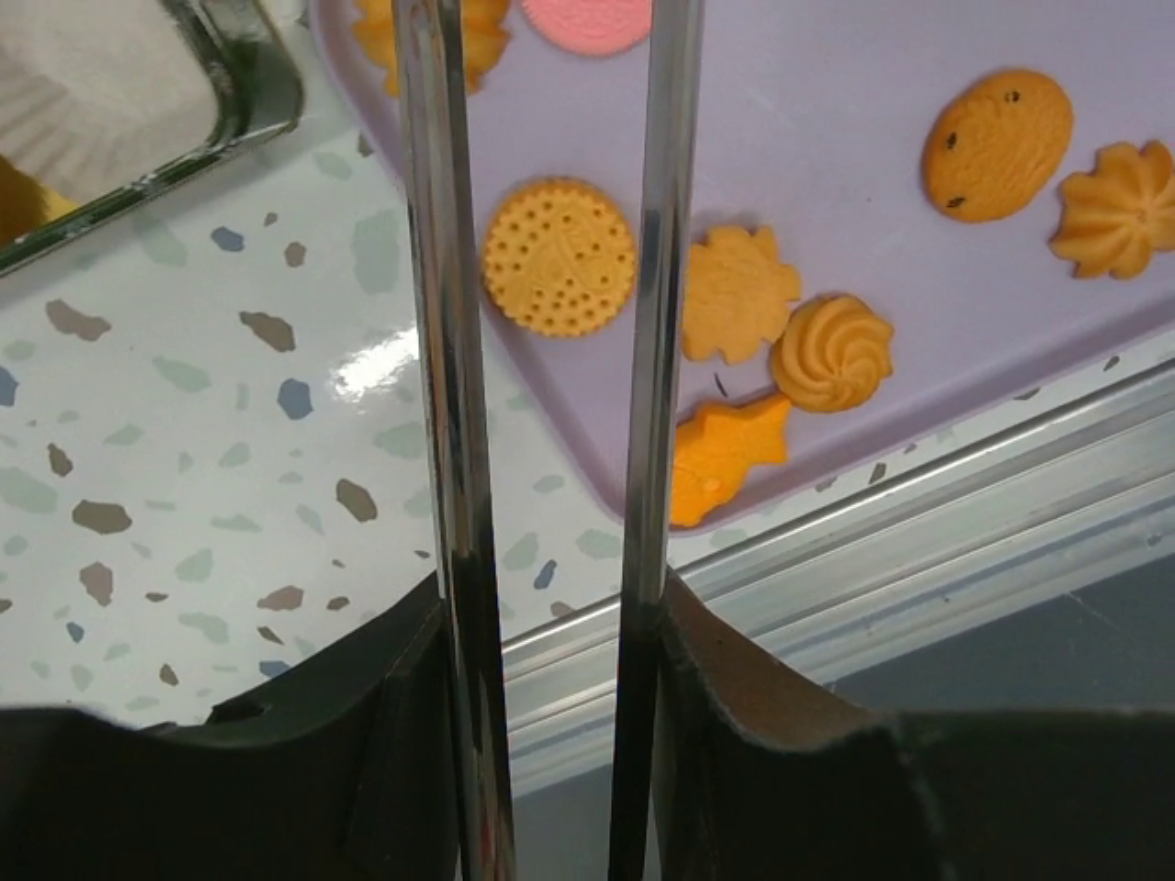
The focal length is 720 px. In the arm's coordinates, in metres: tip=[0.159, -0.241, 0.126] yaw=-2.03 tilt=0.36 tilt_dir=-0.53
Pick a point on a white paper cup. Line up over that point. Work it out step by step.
White paper cup: at (92, 74)
Going straight down, the gripper lands at: (562, 369)
Offset right in the image: about -0.130 m
Offset up in the image: about 0.090 m
Image right, in the arm's axes = (cos(yaw), sin(yaw)) = (cos(-2.03), sin(-2.03)) = (-0.443, -0.896)
Image up, in the arm's axes = (-sin(yaw), cos(yaw)) = (0.896, -0.443)
Move = offset right * image right + offset up * image up = -0.130 * (-0.443, -0.896) + 0.090 * (0.896, -0.443) = (0.138, 0.077) m
Goal = tip + move = (0.159, -0.241) + (0.138, 0.077) = (0.297, -0.164) m
Length of the move = sqrt(0.138^2 + 0.077^2) = 0.158 m
Already lined up (within 0.02 m)? 0.158 >= 0.02, so no
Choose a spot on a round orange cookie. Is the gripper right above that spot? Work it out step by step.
Round orange cookie: at (560, 257)
Going straight down, the gripper lands at: (562, 369)
Offset right in the image: about 0.000 m
Offset up in the image: about 0.040 m
Image right, in the arm's axes = (cos(yaw), sin(yaw)) = (cos(-2.03), sin(-2.03)) = (-0.443, -0.896)
Image up, in the arm's axes = (-sin(yaw), cos(yaw)) = (0.896, -0.443)
Move = offset right * image right + offset up * image up = 0.000 * (-0.443, -0.896) + 0.040 * (0.896, -0.443) = (0.036, -0.018) m
Goal = tip + move = (0.159, -0.241) + (0.036, -0.018) = (0.195, -0.259) m
Length of the move = sqrt(0.036^2 + (-0.018)^2) = 0.040 m
Lined up (within 0.02 m)? 0.040 >= 0.02, so no
